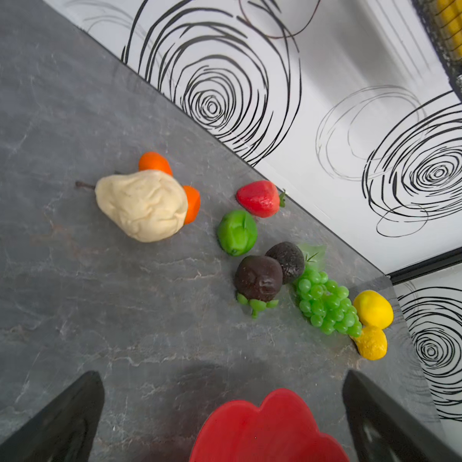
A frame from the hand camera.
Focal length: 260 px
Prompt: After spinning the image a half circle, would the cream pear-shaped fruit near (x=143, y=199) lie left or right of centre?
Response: Right

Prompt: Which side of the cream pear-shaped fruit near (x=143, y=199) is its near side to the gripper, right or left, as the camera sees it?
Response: Right

